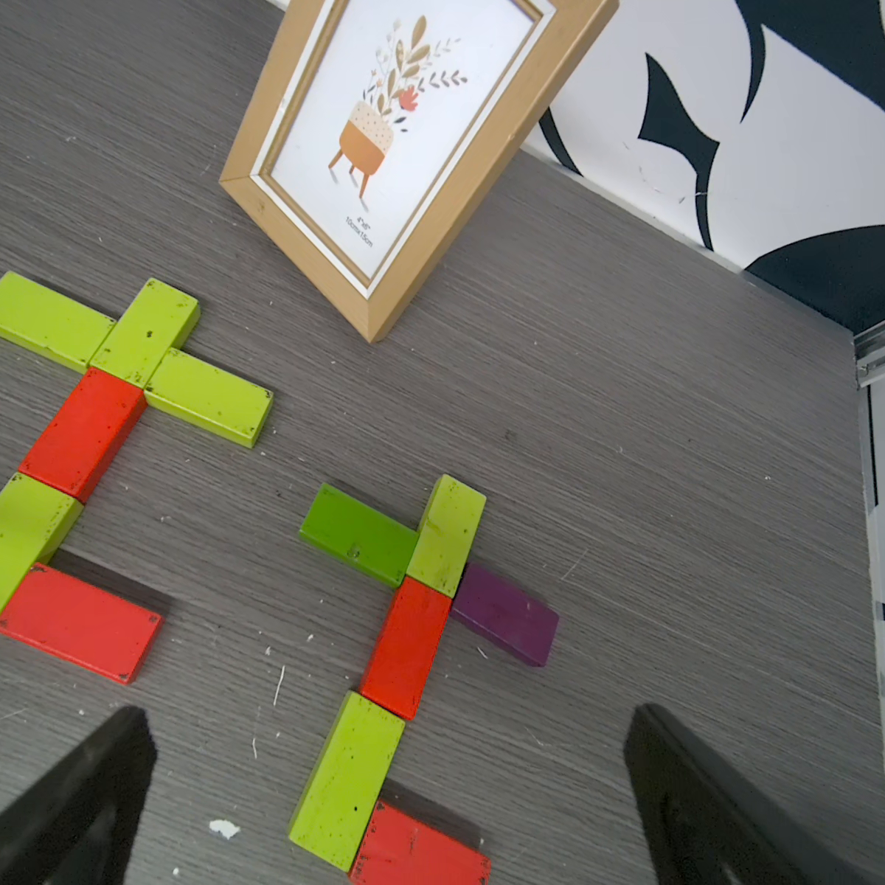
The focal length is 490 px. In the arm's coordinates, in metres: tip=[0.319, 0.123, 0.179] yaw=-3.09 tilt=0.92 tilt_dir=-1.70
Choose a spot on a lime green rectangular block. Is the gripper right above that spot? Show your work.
Lime green rectangular block: pixel (333, 809)
Spot straight below the gripper: (324, 707)
Offset right in the picture ~ 0.006 m
Offset up in the picture ~ -0.037 m
Picture right, in the arm's axes = (cos(yaw), sin(yaw)) = (cos(-3.09), sin(-3.09)) = (-0.999, -0.052)
Picture up, in the arm's axes = (-sin(yaw), cos(yaw)) = (0.052, -0.999)
Move = offset right * picture right + offset up * picture up = 0.006 * (-0.999, -0.052) + (-0.037) * (0.052, -0.999) = (-0.008, 0.037) m
New position = tip + move = (0.319, 0.123) + (-0.008, 0.037) = (0.311, 0.160) m
Length of the move = sqrt((-0.008)**2 + 0.037**2) = 0.038 m
Lined up (within 0.02 m)? 0.038 >= 0.02, so no
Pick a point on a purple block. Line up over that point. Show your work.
Purple block: pixel (495, 610)
Spot straight below the gripper: (324, 707)
Offset right in the picture ~ 0.087 m
Offset up in the picture ~ 0.045 m
Picture right, in the arm's axes = (cos(yaw), sin(yaw)) = (cos(-3.09), sin(-3.09)) = (-0.999, -0.052)
Picture up, in the arm's axes = (-sin(yaw), cos(yaw)) = (0.052, -0.999)
Move = offset right * picture right + offset up * picture up = 0.087 * (-0.999, -0.052) + 0.045 * (0.052, -0.999) = (-0.085, -0.049) m
New position = tip + move = (0.319, 0.123) + (-0.085, -0.049) = (0.234, 0.074) m
Length of the move = sqrt((-0.085)**2 + (-0.049)**2) = 0.098 m
Lined up before moving (within 0.02 m)? 0.098 >= 0.02, so no
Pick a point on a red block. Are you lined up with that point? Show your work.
Red block: pixel (63, 616)
Spot straight below the gripper: (324, 707)
Offset right in the picture ~ -0.117 m
Offset up in the picture ~ 0.033 m
Picture right, in the arm's axes = (cos(yaw), sin(yaw)) = (cos(-3.09), sin(-3.09)) = (-0.999, -0.052)
Picture up, in the arm's axes = (-sin(yaw), cos(yaw)) = (0.052, -0.999)
Move = offset right * picture right + offset up * picture up = -0.117 * (-0.999, -0.052) + 0.033 * (0.052, -0.999) = (0.119, -0.027) m
New position = tip + move = (0.319, 0.123) + (0.119, -0.027) = (0.438, 0.096) m
Length of the move = sqrt(0.119**2 + (-0.027)**2) = 0.122 m
Lined up (within 0.02 m)? 0.122 >= 0.02, so no
